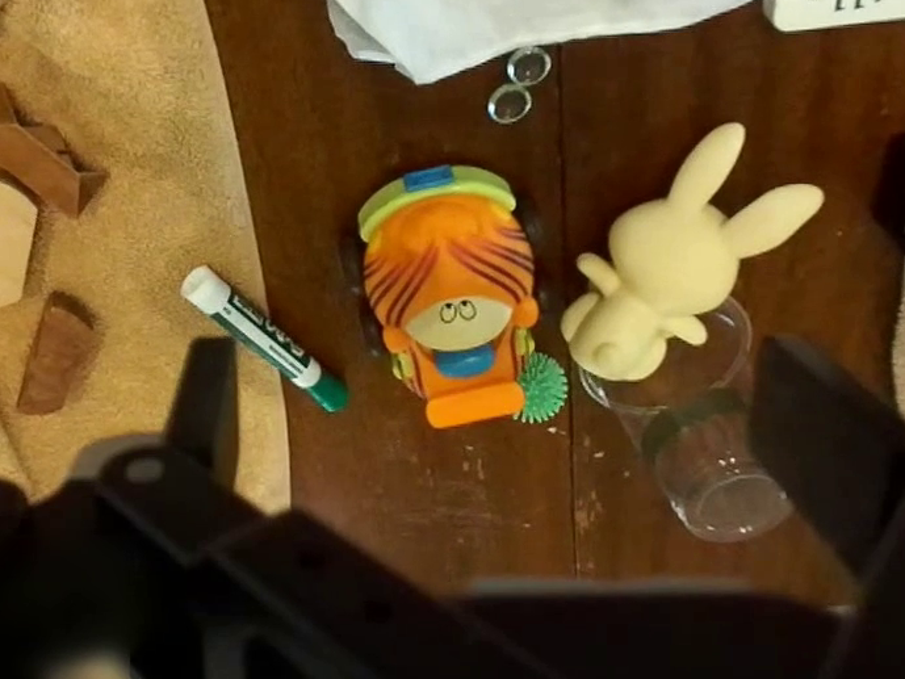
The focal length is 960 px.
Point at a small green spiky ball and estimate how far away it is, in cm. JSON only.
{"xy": [544, 388], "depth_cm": 50.2}
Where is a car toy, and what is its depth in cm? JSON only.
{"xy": [449, 275], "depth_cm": 42.1}
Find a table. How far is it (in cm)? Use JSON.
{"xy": [390, 512], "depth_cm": 59.7}
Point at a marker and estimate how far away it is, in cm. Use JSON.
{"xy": [263, 336], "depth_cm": 48.8}
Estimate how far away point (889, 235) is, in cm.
46.4
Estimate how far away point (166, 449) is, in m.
0.121
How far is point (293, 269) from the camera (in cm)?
48.4
